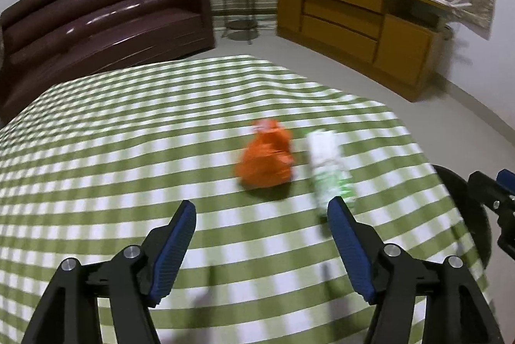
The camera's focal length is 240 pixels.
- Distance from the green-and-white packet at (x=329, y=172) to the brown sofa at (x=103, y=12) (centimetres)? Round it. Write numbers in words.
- Two hundred nine centimetres.
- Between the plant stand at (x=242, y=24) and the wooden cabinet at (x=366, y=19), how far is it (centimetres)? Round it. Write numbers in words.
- One hundred nine centimetres.
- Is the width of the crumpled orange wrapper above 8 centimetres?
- Nope.
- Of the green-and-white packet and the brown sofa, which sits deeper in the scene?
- The brown sofa.
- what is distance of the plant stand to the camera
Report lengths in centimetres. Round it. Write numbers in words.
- One hundred ninety centimetres.
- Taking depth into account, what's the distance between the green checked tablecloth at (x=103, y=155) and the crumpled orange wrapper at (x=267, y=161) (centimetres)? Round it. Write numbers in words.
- Eighteen centimetres.
